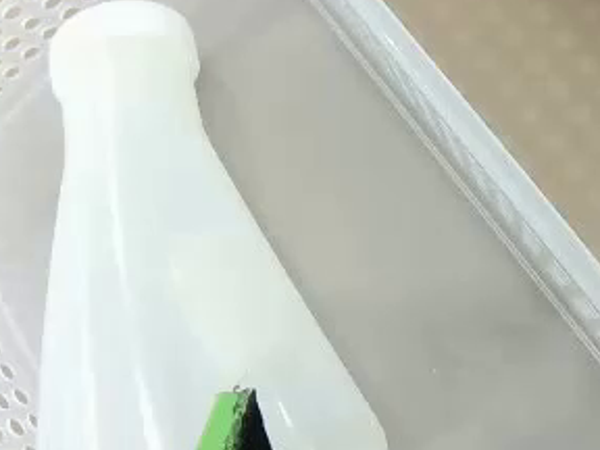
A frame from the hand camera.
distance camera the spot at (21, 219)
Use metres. Approximately 0.293 metres.
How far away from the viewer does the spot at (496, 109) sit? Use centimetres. Approximately 24.8 centimetres.
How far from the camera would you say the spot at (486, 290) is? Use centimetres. Approximately 24.3 centimetres.
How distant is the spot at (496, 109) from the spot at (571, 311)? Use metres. Approximately 0.073 metres.
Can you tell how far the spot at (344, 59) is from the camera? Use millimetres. Approximately 260 millimetres.
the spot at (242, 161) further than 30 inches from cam No.
